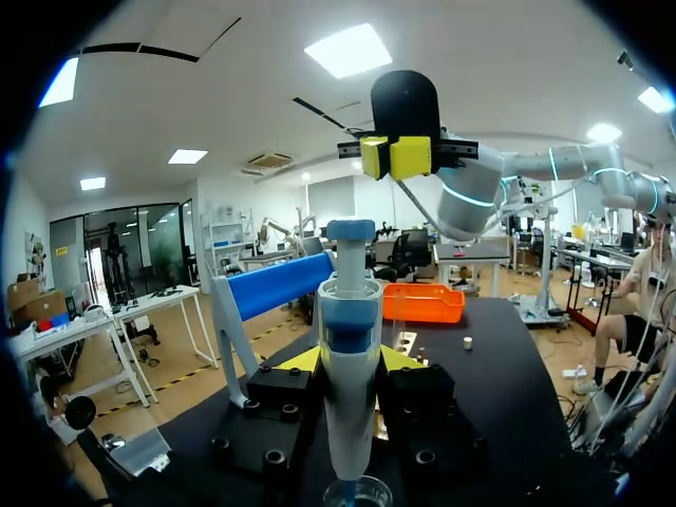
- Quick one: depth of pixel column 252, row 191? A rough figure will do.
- 5.14 m
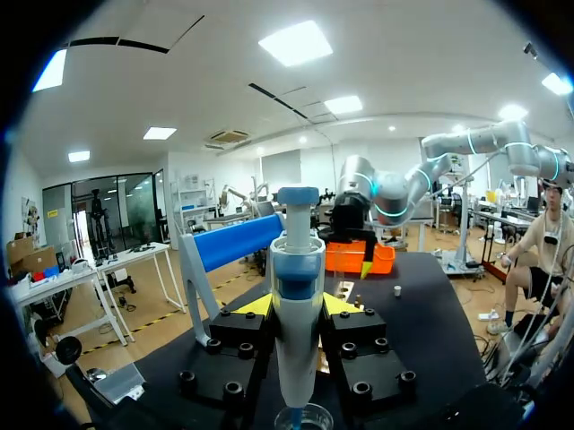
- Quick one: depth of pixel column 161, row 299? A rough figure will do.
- 1.82 m
